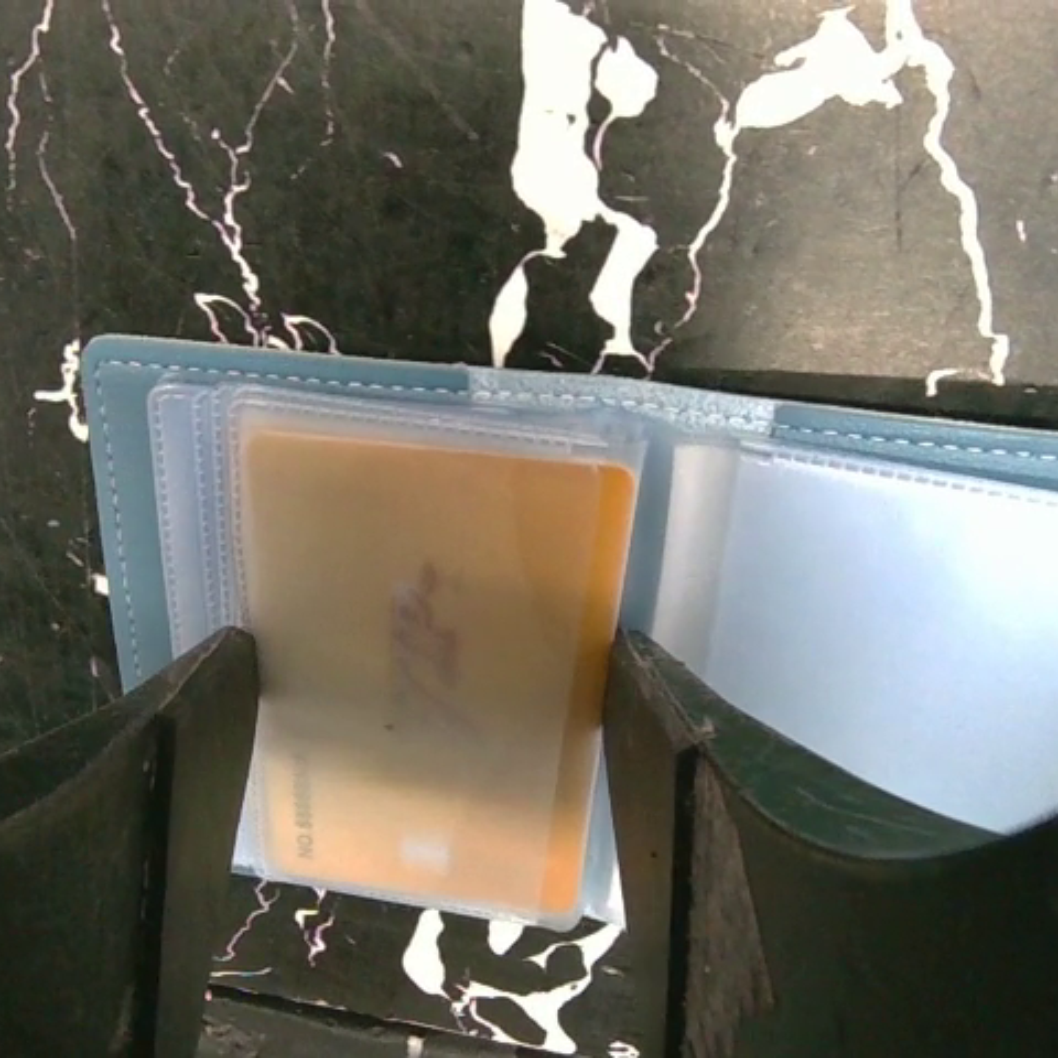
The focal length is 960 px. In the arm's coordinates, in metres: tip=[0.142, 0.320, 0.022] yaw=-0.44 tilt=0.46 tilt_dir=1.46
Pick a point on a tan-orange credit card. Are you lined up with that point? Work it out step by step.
Tan-orange credit card: pixel (433, 556)
Going straight down, the gripper lands at: (427, 651)
Offset right in the picture ≈ 0.002 m
Offset up in the picture ≈ 0.020 m
Picture right, in the arm's axes = (cos(yaw), sin(yaw)) = (cos(-0.44), sin(-0.44)) = (0.905, -0.426)
Picture up, in the arm's axes = (-sin(yaw), cos(yaw)) = (0.426, 0.905)
Move = offset right * picture right + offset up * picture up = 0.002 * (0.905, -0.426) + 0.020 * (0.426, 0.905) = (0.010, 0.017) m
Target = tip + move = (0.142, 0.320) + (0.010, 0.017) = (0.152, 0.337) m
Distance to move = sqrt(0.010^2 + 0.017^2) = 0.01972 m
Lined up (within 0.02 m)? 0.01972 < 0.02, so yes
